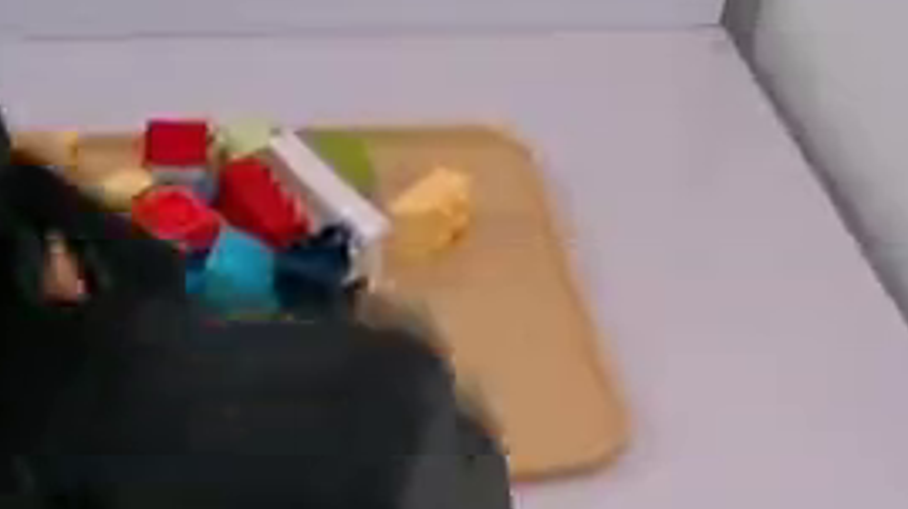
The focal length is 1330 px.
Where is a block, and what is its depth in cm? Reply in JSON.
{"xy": [433, 210], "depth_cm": 68.3}
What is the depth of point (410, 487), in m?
0.190
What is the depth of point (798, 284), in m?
0.729
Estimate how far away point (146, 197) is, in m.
0.660
